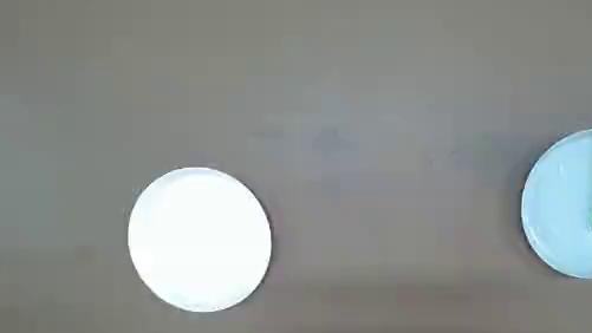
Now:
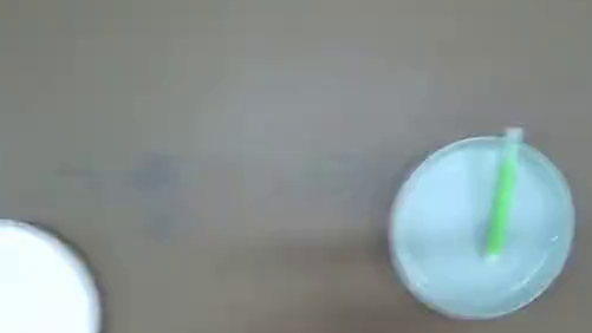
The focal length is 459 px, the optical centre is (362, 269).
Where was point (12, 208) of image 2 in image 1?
[215, 161]
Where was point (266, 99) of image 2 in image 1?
[430, 87]
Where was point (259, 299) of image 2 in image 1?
[405, 250]
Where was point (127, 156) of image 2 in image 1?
[313, 125]
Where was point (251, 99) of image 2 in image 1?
[418, 86]
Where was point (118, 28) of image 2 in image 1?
[320, 24]
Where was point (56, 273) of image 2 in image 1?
[245, 215]
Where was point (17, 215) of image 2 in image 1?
[218, 167]
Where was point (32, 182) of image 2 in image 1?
[234, 141]
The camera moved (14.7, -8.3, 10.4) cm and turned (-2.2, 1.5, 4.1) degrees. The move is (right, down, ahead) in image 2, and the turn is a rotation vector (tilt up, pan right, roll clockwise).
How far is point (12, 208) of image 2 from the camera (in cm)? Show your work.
In image 1: (215, 161)
Lens distortion: small
With the camera's turn undone = (215, 161) rotated by (2.2, -1.5, -4.1) degrees = (192, 153)
Disparity in x = 192 - 12 = 180 px
Pixels from centre = 192 - 362 = -170 px
Depth = (focal length × move right - pixels from centre × move ahead) / disparity = (459 × 14.7 - (-170) × 10.4) / 180 = (6747.3 - (-1768)) / 180 = 8515.3 / 180 = 47.3 cm
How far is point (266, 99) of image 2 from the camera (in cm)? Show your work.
In image 1: (430, 87)
Lens distortion: small
With the camera's turn undone = (430, 87) rotated by (2.2, -1.5, -4.1) degrees = (405, 63)
Disparity in x = 405 - 266 = 139 px
Pixels from centre = 405 - 362 = 43 px
Depth = (focal length × move right - pixels from centre × move ahead) / disparity = (459 × 14.7 - 43 × 10.4) / 139 = (6747.3 - 447.2) / 139 = 6300.1 / 139 = 45.3 cm
